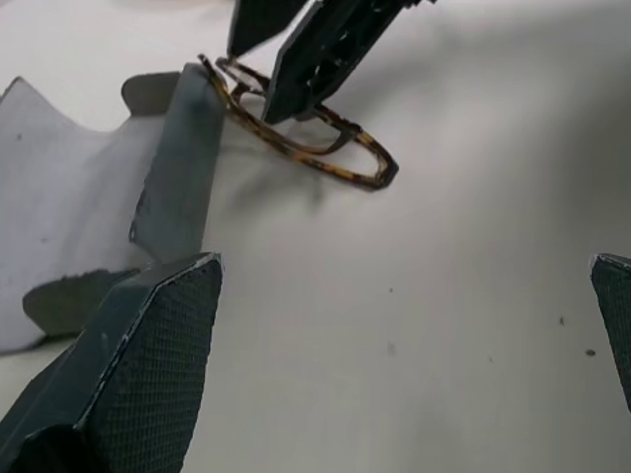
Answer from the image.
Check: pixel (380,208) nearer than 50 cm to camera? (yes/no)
yes

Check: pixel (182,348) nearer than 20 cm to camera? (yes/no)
yes

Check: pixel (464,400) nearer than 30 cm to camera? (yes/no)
yes

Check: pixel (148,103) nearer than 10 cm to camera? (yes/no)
no

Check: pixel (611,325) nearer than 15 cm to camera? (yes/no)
yes

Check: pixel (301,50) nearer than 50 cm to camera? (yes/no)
yes

